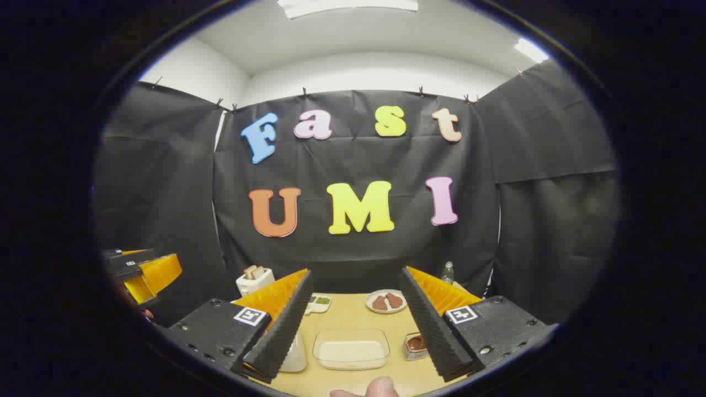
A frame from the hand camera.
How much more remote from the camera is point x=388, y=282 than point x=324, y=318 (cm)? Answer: About 31.0 centimetres
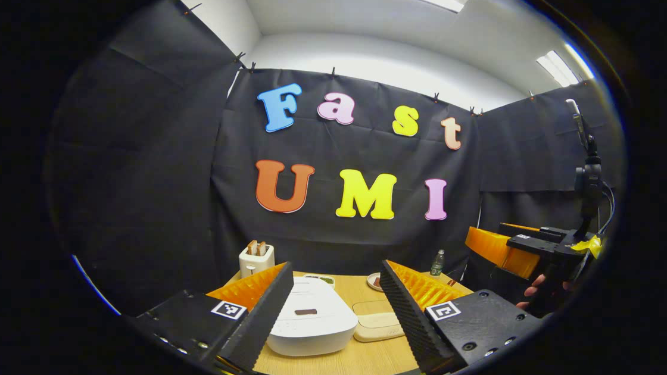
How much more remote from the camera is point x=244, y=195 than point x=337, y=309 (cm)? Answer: About 58.1 centimetres
